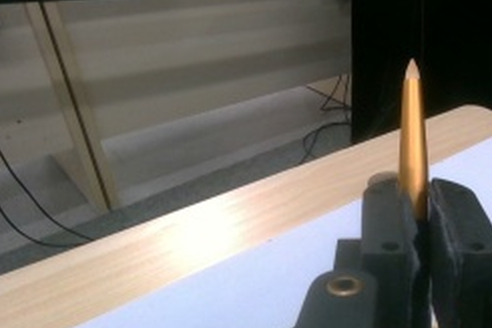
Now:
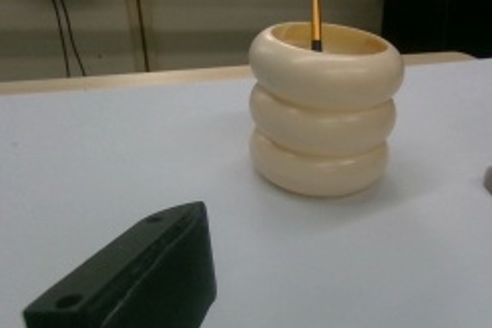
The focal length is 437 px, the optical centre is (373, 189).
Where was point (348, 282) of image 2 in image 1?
out of view
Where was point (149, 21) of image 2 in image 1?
[75, 71]
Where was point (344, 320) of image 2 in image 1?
out of view
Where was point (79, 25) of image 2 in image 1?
out of view
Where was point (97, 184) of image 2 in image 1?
out of view
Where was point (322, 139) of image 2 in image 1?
out of view
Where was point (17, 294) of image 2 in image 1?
out of view
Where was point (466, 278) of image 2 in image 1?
out of view
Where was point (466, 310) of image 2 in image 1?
out of view
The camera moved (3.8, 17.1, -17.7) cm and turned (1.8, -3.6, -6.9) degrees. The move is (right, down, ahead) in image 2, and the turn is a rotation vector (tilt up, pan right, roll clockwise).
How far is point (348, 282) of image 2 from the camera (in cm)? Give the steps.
In image 1: out of view, so can't triangulate
Depth ≈ 24.1 cm
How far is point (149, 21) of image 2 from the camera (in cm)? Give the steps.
In image 1: (75, 71)
Lens distortion: small
Without the rotation = (75, 71) rotated by (-1.8, 3.6, 6.9) degrees = (130, 58)
Shift in y = 58 − 21 = 37 px
Pixels from centre = 58 − 189 = -131 px
Depth = (focal length × move down − pixels from centre × move ahead) / shift = (437 × 17.1 − (-131) × (-17.7)) / 37 = (7472.7 − 2318.7) / 37 = 5154 / 37 = 139.3 cm
